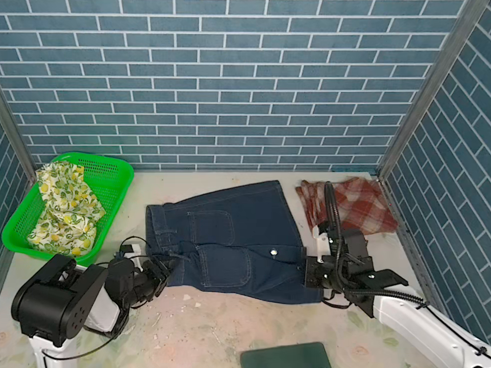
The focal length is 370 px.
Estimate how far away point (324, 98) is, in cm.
106.1
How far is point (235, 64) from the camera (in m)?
0.99
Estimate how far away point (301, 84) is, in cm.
102.7
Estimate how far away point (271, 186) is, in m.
1.19
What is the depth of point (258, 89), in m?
1.05
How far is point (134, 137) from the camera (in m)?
1.17
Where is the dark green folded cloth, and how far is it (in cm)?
(292, 362), 84.4 cm
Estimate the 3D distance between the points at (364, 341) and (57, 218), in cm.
87.1
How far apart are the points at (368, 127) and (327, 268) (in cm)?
60.2
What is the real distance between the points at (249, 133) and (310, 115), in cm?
18.9
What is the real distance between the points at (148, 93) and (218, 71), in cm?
20.9
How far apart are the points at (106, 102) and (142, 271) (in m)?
0.51
